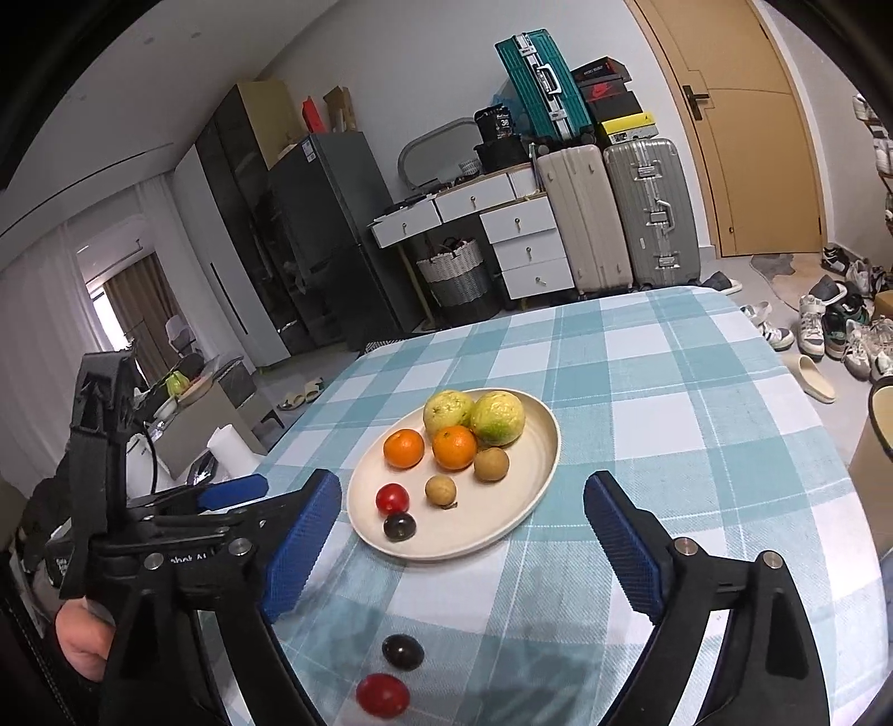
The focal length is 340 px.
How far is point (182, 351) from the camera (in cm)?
305.9
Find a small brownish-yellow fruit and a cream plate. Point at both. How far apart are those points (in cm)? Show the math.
Small brownish-yellow fruit: pixel (491, 462), depth ≈ 26.6 cm
Cream plate: pixel (488, 512), depth ≈ 25.2 cm
Difference in the image plane ≈ 3.8 cm
Depth difference = 26.6 − 25.2 = 1.4 cm
Straight-line distance = √(difference in the image plane² + depth difference²) = √(3.8² + 1.4²) = 4.0 cm
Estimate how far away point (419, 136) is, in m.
1.725
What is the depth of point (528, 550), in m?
0.216
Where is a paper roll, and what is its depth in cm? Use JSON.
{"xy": [227, 447], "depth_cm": 55.6}
